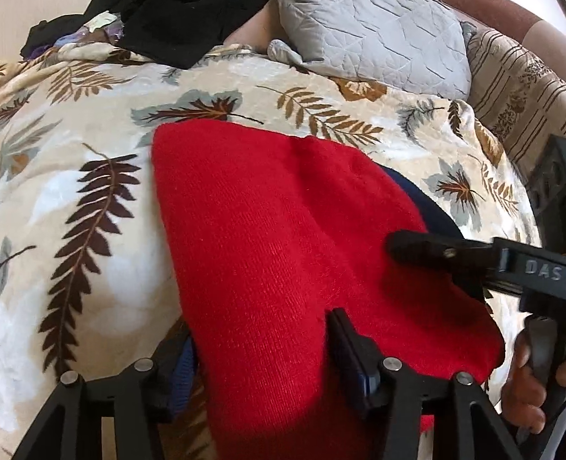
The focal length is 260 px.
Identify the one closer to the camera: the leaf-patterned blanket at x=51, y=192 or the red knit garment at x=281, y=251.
red knit garment

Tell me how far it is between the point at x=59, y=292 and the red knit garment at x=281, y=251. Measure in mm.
159

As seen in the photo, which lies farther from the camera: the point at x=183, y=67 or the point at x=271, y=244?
point at x=183, y=67

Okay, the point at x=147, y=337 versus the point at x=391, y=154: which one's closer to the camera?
point at x=147, y=337

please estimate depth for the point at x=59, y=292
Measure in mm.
129

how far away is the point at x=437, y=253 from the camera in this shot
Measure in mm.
128

